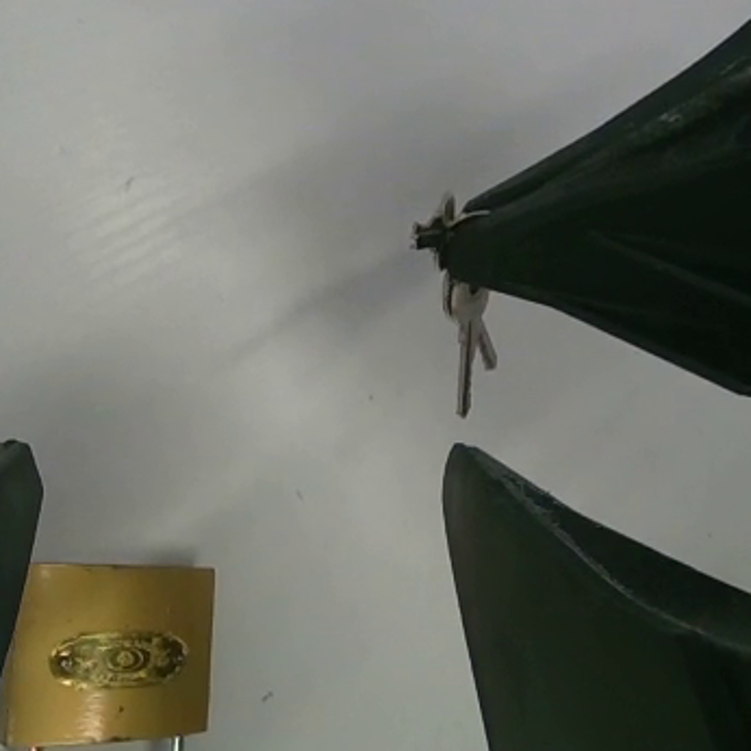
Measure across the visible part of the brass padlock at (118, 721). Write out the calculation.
Actual size ~ 5.6 cm
Endpoints: (3, 716), (207, 726)
Size in the image = sqrt((207 - 3)**2 + (726 - 716)**2) = 204 px
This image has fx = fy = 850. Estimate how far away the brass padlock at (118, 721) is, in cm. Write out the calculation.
Depth = focal length * actual size / size in the image = 850 * 5.6 / 204 = 23.3 cm
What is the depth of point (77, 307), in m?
0.249
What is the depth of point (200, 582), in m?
0.241
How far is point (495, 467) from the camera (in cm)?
12.7
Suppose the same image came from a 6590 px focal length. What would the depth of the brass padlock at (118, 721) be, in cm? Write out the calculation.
Depth = focal length * actual size / size in the image = 6590 * 5.6 / 204 = 180.9 cm
